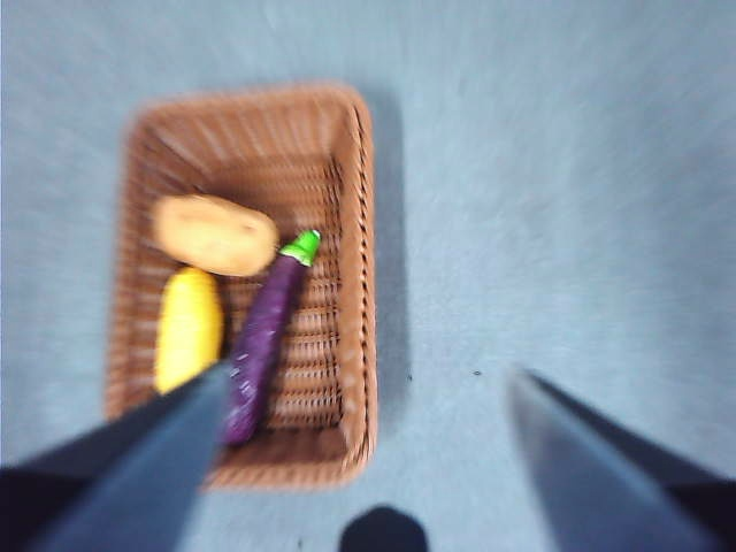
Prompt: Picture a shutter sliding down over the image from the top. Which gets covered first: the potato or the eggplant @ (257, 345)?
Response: the potato

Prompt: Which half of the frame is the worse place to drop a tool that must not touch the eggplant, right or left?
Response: left

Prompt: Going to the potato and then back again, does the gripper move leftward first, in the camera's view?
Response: yes

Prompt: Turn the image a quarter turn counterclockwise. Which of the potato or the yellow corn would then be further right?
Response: the yellow corn

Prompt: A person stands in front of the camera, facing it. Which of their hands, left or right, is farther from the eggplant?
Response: left

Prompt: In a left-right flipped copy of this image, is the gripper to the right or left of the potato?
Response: left

